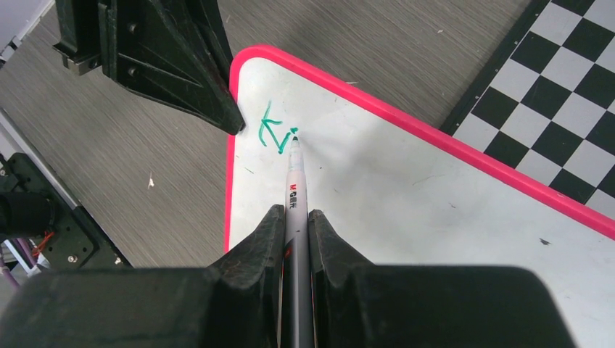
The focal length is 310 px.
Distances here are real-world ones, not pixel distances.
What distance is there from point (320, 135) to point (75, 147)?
443 mm

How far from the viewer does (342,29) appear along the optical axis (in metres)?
0.39

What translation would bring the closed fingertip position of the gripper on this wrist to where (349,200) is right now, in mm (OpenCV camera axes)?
(32, -4, 50)

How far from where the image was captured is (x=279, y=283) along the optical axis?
0.10m

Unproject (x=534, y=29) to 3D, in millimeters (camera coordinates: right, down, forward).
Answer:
(248, -160, 333)

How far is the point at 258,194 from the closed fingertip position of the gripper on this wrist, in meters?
0.10

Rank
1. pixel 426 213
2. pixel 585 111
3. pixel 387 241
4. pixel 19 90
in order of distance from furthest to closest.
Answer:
pixel 19 90, pixel 585 111, pixel 387 241, pixel 426 213

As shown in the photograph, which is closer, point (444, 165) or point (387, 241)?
point (444, 165)

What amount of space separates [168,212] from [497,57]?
0.44 m

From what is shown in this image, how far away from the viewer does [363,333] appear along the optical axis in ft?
0.11

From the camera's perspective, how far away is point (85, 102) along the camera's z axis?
1.497 feet

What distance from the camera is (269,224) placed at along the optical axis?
0.12 meters

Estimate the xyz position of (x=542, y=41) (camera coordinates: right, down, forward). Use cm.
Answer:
(25.4, -14.5, 33.0)

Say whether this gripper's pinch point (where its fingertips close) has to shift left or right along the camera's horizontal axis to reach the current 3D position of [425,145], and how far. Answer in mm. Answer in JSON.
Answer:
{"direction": "right", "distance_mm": 61}

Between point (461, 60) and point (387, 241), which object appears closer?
point (387, 241)

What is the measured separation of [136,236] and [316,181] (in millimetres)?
337

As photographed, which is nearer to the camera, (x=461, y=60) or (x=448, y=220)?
(x=448, y=220)

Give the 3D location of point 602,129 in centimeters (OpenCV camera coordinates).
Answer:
(30.1, -4.9, 31.3)

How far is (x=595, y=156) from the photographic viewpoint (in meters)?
0.31

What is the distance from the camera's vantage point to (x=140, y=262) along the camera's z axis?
0.42 meters

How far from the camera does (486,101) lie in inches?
13.22

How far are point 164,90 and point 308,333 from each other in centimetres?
17.1

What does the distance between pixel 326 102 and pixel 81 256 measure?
0.45 m

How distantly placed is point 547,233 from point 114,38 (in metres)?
0.24

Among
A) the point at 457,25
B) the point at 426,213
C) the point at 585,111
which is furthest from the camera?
the point at 457,25

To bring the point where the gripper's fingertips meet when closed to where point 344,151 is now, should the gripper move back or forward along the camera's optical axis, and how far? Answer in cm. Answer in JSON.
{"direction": "forward", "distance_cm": 2.7}

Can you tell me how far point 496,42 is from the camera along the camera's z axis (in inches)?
14.01
